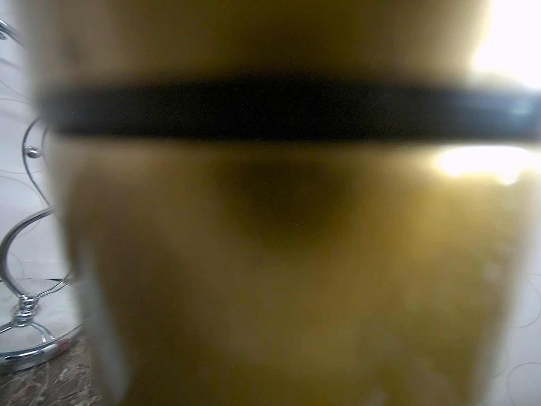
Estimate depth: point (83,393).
29.5 centimeters

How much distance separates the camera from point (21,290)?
32.5 centimeters

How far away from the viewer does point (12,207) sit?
38.5 centimeters

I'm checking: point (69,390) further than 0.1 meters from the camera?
Yep

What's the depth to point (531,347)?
39.6 centimeters

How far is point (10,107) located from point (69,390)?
37.1 centimeters

